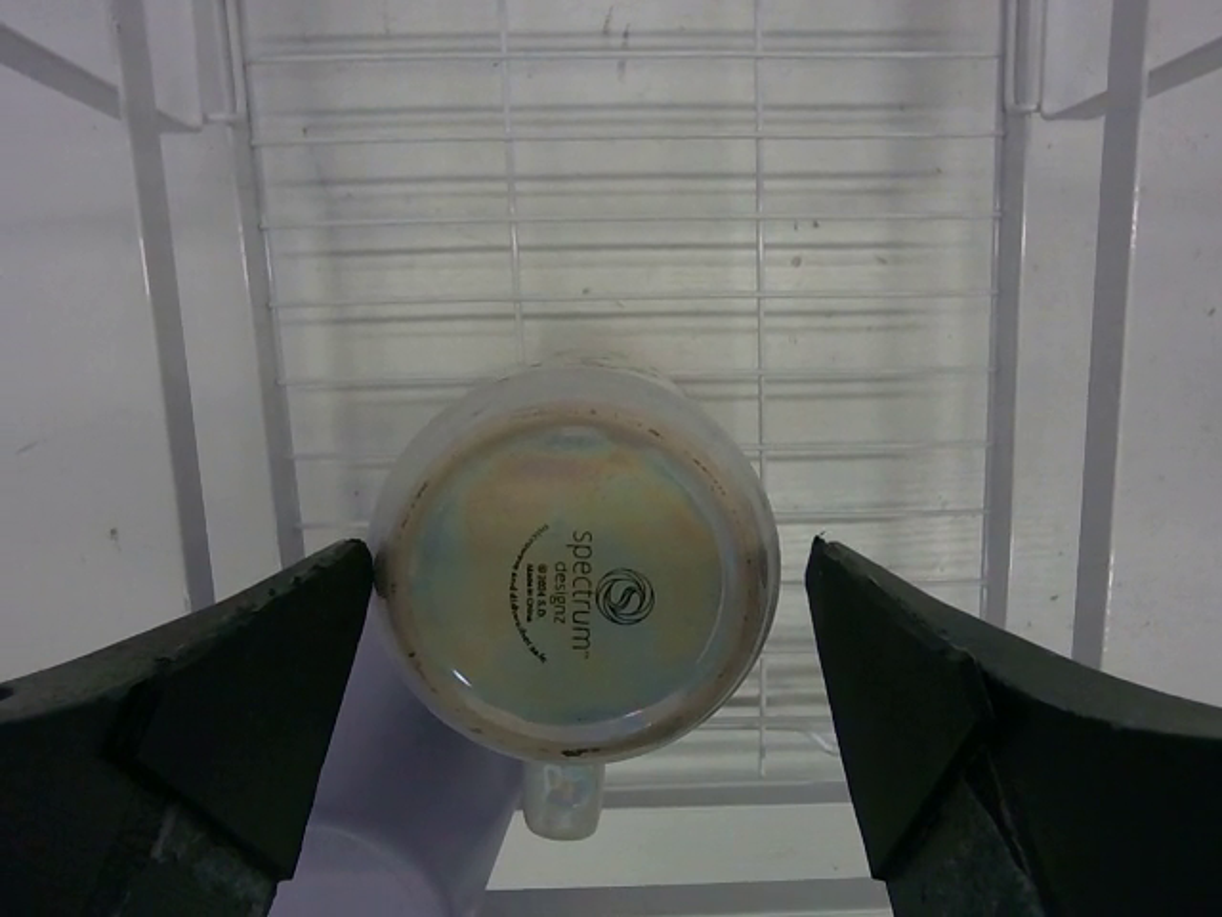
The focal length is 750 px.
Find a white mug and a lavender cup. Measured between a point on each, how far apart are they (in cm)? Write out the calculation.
White mug: at (571, 583), depth ≈ 15.5 cm
Lavender cup: at (375, 831), depth ≈ 14.8 cm
Difference across the image ≈ 6.3 cm
Depth difference = 15.5 − 14.8 = 0.7 cm
Straight-line distance = √(difference across the image² + depth difference²) = √(6.3² + 0.7²) = 6.3 cm
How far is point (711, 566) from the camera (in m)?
0.154
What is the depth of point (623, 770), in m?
0.334
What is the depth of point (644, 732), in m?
0.158
